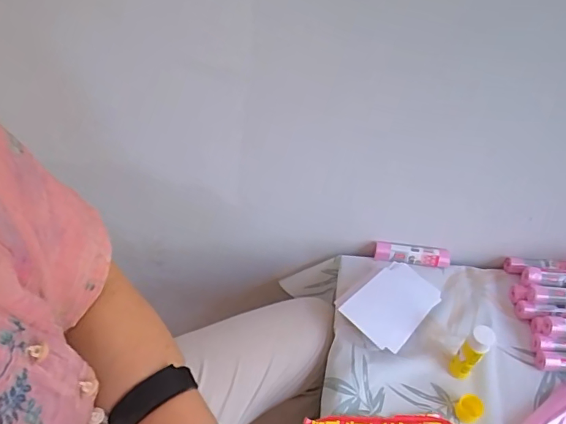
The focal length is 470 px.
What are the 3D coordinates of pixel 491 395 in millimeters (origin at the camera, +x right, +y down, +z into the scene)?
(284, 250, 619)

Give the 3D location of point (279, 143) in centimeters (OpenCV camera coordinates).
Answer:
(-0.4, -9.5, 65.0)

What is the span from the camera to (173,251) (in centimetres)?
83.6

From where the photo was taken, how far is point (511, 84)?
50.2 cm

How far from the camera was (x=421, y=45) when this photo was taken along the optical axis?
0.434 metres

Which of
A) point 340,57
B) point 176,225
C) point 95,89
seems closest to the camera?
point 340,57

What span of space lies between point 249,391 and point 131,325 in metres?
0.305

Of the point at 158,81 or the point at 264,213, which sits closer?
the point at 158,81

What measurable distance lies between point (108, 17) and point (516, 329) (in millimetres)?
712

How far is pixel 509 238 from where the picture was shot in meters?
0.735

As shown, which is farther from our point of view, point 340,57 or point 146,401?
point 340,57

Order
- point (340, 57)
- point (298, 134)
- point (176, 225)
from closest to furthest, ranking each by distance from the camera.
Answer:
1. point (340, 57)
2. point (298, 134)
3. point (176, 225)

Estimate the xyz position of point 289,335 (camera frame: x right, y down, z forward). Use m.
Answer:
(0.009, 0.175, 0.660)

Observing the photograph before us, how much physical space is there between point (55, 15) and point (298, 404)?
0.645 m

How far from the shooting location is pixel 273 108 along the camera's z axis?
597mm

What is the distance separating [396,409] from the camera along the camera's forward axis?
1.985ft

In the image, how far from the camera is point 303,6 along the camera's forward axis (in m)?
0.422

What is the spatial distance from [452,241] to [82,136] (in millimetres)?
614

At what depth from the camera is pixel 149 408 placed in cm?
34.2

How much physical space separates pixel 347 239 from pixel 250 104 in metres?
0.291

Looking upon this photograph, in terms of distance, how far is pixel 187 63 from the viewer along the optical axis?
597 millimetres

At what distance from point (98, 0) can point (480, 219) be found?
0.613 meters

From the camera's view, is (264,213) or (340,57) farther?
(264,213)
